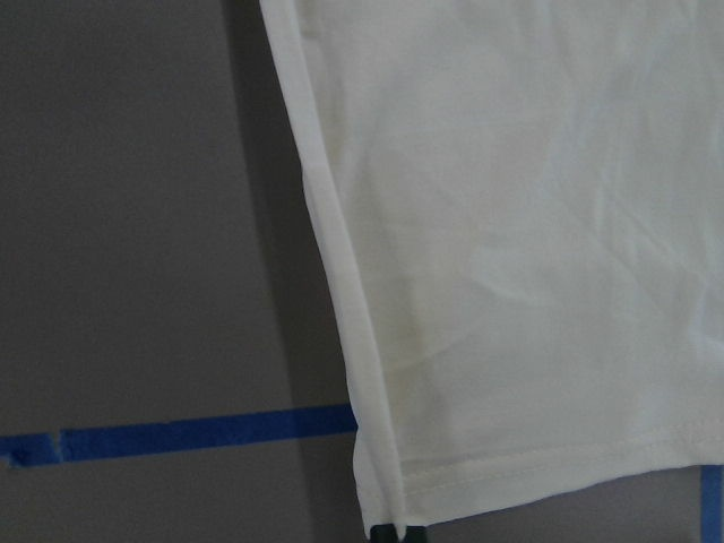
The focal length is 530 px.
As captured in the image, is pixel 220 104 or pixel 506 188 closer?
pixel 220 104

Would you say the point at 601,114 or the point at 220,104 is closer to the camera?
the point at 220,104

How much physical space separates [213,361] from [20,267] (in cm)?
6.4

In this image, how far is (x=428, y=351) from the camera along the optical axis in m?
0.187

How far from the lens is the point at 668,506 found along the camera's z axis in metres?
0.212

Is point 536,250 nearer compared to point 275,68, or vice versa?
point 275,68

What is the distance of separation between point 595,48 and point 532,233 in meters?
0.072

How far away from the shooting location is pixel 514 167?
0.189 meters

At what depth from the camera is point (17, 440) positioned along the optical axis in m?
0.161

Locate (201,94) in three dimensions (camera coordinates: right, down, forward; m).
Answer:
(-0.051, -0.057, 0.166)

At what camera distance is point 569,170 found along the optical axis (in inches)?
7.64

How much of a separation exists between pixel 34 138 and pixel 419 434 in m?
0.157

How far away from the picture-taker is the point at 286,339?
17.6 centimetres

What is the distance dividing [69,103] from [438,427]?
6.32 inches

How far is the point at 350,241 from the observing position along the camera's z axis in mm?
179

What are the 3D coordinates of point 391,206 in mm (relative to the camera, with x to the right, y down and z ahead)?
(10, -24, 182)

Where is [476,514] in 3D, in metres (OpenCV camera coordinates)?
(0.042, 0.088, 0.193)

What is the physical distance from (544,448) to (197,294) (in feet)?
0.455

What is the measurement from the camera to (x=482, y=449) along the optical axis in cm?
19.4

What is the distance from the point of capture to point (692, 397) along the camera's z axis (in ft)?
0.695

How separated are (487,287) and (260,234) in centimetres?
8.2
